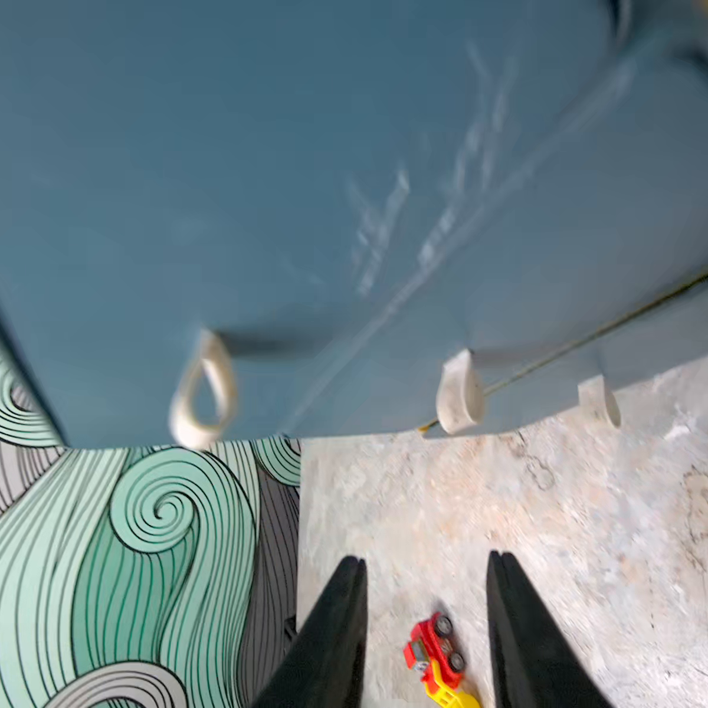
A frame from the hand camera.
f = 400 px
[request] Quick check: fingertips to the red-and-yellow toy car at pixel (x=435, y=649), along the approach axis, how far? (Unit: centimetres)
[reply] 10.2 centimeters.
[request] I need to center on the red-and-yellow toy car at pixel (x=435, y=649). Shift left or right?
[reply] Right.
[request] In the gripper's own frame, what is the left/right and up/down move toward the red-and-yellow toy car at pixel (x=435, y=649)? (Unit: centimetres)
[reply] 1.4 centimeters right; 21.8 centimeters down.
